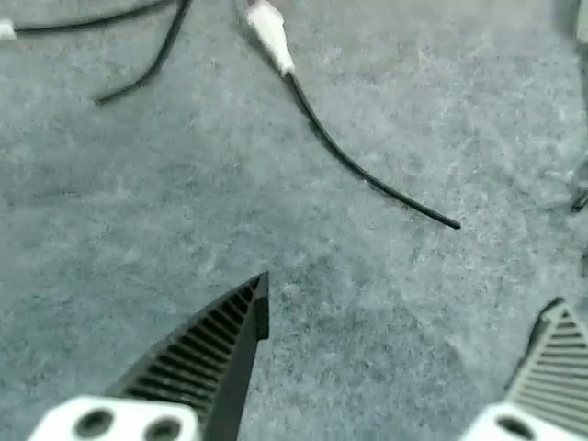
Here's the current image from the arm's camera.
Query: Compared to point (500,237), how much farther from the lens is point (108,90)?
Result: 3.7 cm more distance.
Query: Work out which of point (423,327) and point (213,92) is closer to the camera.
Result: Point (423,327), by the look of it.
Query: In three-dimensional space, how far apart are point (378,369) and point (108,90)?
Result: Estimated: 20.5 cm.
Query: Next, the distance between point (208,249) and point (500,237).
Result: roughly 14.0 cm
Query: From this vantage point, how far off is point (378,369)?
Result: Roughly 18.5 cm from the viewpoint.
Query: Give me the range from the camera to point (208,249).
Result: 20.4 cm or so.
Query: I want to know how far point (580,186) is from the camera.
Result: It's 20.2 cm away.
